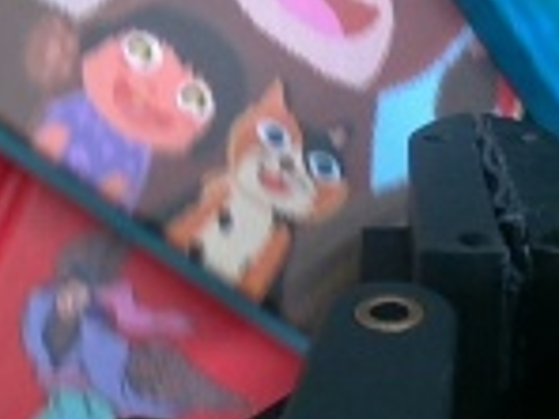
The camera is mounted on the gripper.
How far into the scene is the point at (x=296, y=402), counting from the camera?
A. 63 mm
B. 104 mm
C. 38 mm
A. 63 mm
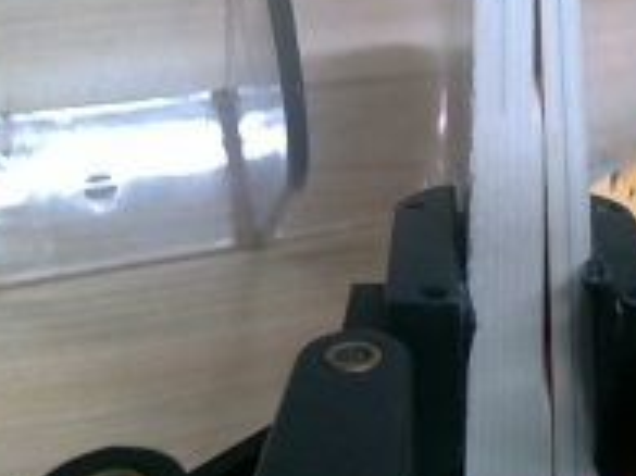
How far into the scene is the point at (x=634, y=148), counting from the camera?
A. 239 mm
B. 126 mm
A. 239 mm
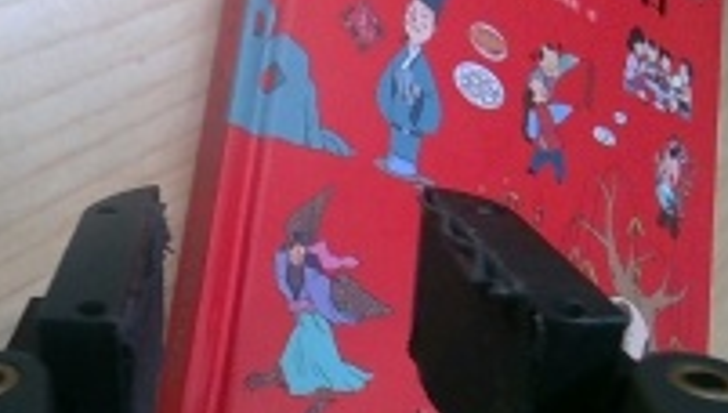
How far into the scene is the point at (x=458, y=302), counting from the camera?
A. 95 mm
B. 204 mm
A. 95 mm
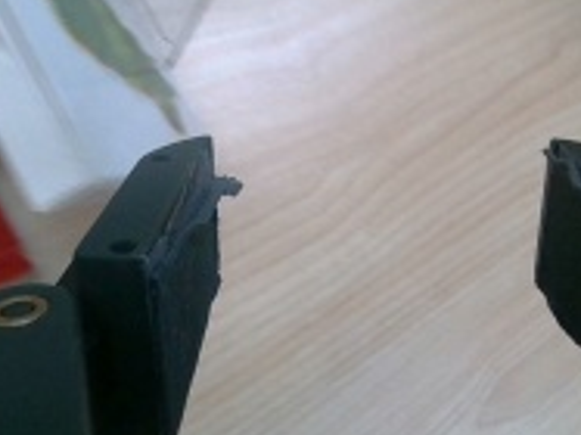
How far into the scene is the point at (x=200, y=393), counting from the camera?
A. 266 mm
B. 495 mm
A. 266 mm
